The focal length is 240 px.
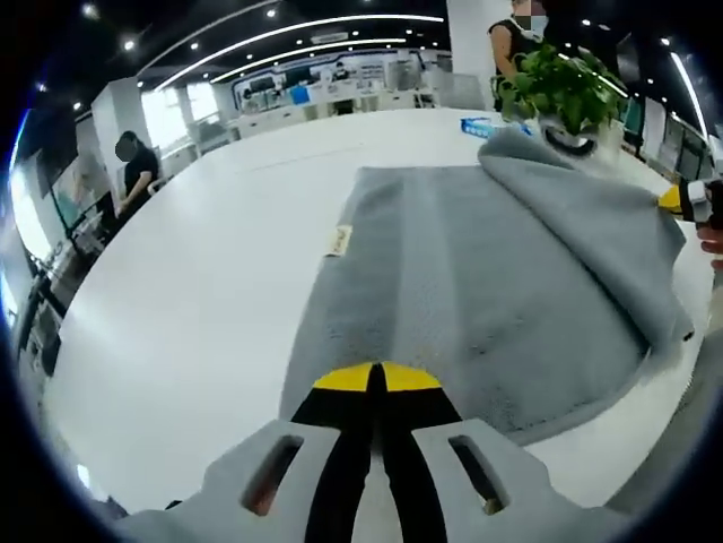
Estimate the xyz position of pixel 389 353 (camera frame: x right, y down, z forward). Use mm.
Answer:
(10, 50, 125)

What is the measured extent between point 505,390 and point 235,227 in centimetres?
31.3

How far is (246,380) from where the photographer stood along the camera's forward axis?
12.3 centimetres

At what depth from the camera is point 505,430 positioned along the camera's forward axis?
0.268ft

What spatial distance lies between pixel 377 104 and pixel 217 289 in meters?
2.660

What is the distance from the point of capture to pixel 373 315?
146 millimetres

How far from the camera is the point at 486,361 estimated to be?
11.2 cm

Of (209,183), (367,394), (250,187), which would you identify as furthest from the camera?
(209,183)

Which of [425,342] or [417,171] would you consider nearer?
[425,342]

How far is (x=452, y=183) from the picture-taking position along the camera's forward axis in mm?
270

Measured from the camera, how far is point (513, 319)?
12.5 centimetres

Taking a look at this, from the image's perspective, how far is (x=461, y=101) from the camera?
6.150 feet

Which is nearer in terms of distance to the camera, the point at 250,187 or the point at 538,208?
the point at 538,208

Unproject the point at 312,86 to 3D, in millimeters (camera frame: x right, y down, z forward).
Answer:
(-710, -2120, 2267)

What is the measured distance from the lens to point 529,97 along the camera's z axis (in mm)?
381

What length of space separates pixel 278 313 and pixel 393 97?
268.1cm

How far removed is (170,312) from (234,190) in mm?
276
